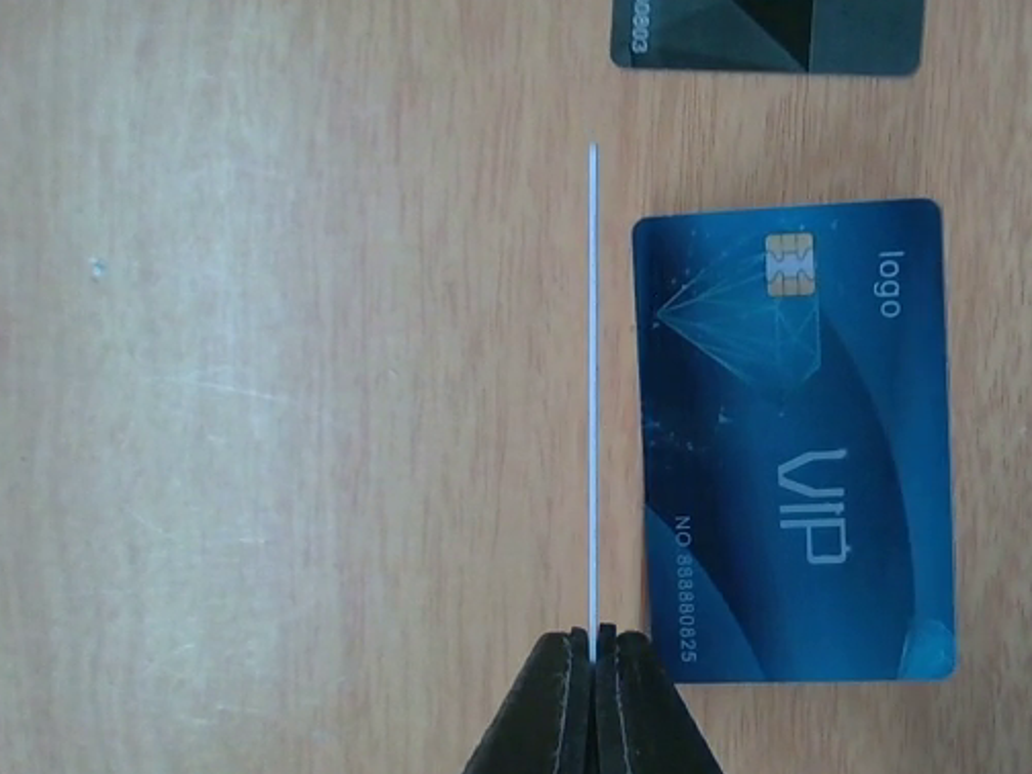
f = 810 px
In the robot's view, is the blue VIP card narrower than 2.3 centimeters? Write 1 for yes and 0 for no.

0

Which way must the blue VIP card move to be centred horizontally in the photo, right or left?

left

